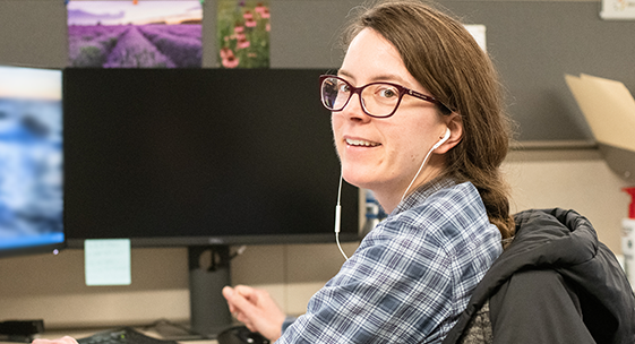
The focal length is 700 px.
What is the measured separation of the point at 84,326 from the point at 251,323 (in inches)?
17.3

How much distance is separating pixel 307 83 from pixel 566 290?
2.84 ft

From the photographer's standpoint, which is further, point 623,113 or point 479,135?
point 623,113

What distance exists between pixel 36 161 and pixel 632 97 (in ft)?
4.32

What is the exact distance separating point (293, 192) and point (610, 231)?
32.5 inches

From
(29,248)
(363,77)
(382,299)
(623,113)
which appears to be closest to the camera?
(382,299)

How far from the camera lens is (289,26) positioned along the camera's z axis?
63.6 inches

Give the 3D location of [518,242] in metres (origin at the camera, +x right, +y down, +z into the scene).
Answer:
(0.24, 0.08, 0.86)

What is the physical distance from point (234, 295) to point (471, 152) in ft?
1.91

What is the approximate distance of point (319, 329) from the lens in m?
0.83

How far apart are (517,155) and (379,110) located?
0.86m

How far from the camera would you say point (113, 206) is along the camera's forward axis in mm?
1445

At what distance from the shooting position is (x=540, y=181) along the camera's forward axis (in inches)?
69.7

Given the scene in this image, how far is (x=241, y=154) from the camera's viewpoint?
4.91ft

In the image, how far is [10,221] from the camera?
133 centimetres

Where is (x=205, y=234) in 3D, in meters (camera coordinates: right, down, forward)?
(-0.24, 0.13, 1.48)

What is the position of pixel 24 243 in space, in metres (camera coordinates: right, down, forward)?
(-0.58, 0.14, 1.35)

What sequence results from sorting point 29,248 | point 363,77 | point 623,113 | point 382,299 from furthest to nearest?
point 623,113, point 29,248, point 363,77, point 382,299

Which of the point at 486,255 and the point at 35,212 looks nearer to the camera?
the point at 486,255

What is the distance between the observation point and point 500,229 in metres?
0.98

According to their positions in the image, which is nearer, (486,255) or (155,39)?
(486,255)

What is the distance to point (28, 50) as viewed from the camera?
151 cm

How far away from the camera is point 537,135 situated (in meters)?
1.75
